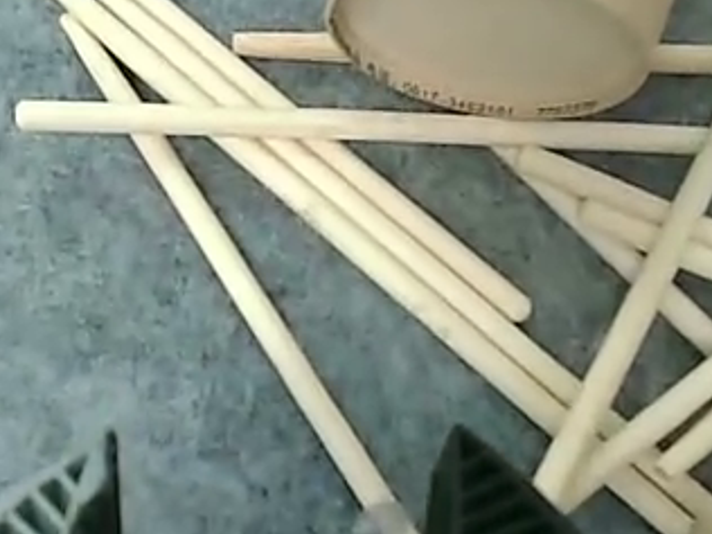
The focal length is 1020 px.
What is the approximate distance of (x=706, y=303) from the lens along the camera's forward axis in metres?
0.192

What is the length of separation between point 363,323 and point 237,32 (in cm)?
5.6

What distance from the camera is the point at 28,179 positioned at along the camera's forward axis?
16.9 centimetres

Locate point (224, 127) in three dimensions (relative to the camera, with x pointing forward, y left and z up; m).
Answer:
(0.174, 0.022, 0.024)

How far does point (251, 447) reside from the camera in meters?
0.171

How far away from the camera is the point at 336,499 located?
172 millimetres

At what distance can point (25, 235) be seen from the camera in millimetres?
168

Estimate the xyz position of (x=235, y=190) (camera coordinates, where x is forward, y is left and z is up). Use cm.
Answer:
(17.7, 2.1, 1.3)

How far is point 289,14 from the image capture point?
0.187 metres

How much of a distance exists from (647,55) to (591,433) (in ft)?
0.201

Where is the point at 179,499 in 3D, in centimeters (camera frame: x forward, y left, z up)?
(16.7, 2.9, -3.9)

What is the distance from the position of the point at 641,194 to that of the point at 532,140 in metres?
0.021

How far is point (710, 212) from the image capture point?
196 mm

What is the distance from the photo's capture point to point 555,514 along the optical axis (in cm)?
11.8

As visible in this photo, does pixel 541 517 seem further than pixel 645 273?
No

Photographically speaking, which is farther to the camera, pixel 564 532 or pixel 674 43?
pixel 674 43

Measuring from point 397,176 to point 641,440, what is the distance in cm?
6.1

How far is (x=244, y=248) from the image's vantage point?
176 mm

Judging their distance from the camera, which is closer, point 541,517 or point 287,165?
point 541,517

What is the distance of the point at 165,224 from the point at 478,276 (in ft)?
0.179
